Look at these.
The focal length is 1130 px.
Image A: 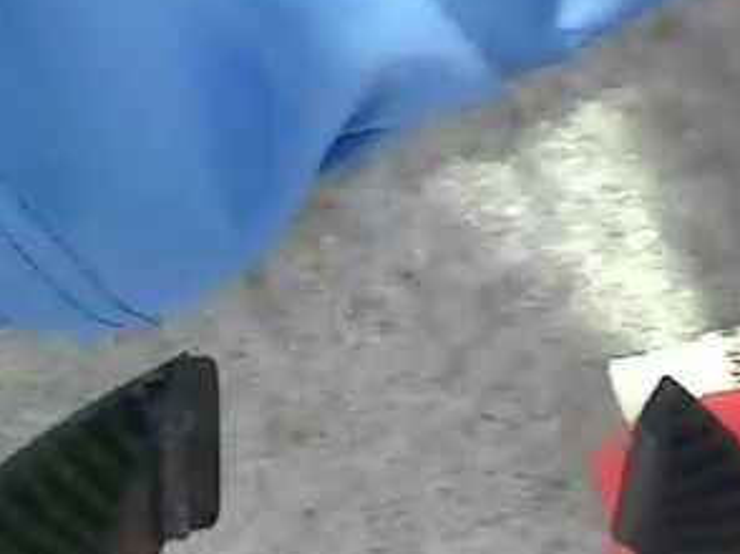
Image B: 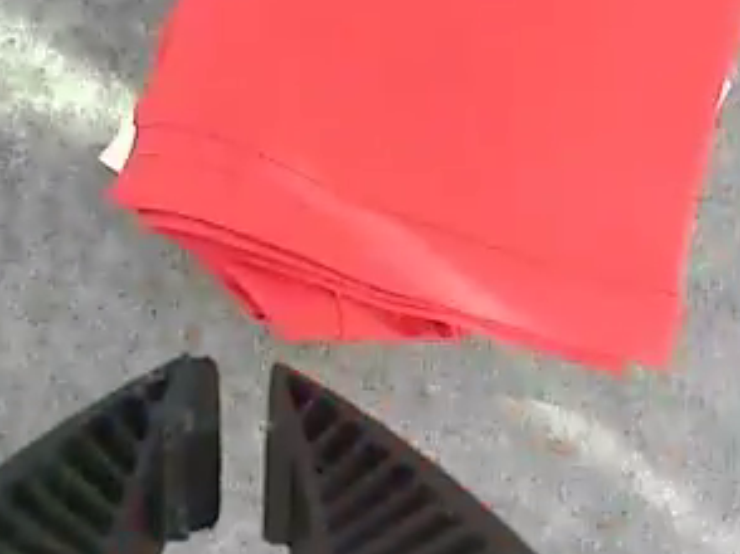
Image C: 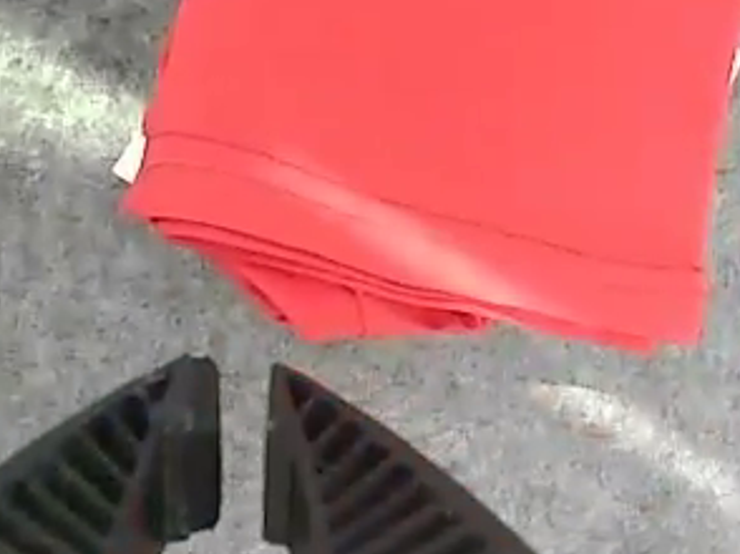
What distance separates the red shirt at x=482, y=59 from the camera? Approx. 0.264 meters
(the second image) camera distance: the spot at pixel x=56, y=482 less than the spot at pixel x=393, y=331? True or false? True
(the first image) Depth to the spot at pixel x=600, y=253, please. Approx. 0.220 meters
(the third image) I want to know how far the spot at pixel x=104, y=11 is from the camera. Approx. 0.277 meters
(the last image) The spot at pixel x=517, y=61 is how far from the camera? Approx. 0.267 meters
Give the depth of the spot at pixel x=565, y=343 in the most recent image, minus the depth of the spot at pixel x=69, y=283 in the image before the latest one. 0.059 meters
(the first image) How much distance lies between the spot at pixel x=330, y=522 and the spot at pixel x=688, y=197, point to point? Approx. 0.105 meters
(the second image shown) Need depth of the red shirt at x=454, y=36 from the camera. Approx. 0.262 meters
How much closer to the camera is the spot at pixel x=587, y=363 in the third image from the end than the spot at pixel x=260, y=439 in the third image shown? 0.078 meters
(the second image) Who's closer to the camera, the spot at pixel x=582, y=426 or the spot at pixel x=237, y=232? The spot at pixel x=237, y=232
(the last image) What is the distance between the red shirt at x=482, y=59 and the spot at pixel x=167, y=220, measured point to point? Approx. 0.084 meters
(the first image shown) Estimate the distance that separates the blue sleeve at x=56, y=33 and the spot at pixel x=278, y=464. Approx. 0.106 meters
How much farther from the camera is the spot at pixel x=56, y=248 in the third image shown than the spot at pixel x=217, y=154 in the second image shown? 0.046 meters
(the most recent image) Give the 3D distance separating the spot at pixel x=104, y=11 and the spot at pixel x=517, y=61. Approx. 0.103 meters
